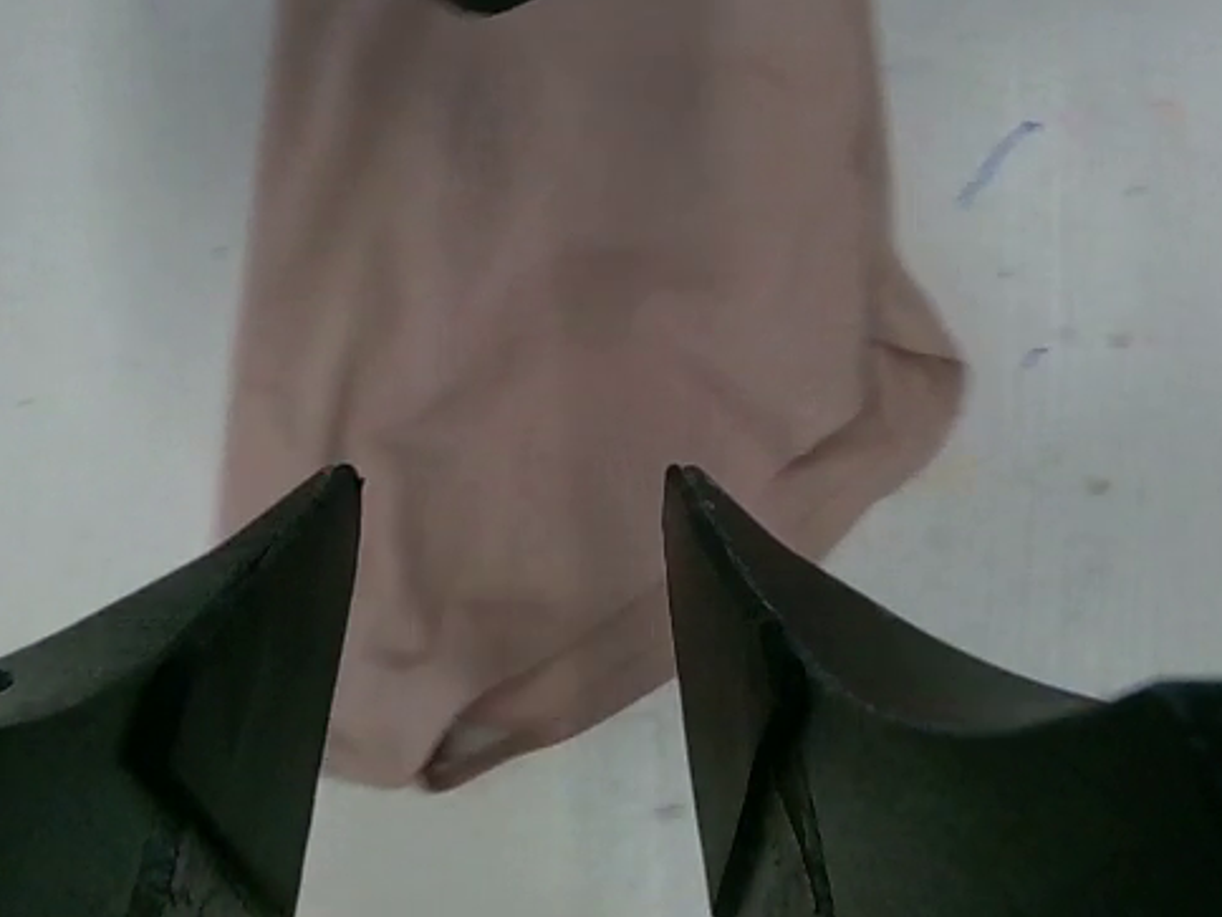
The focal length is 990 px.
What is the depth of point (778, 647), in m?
0.08
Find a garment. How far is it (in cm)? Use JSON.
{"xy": [571, 251], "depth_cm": 24.0}
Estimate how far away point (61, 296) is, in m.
0.27
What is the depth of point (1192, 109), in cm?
21.0
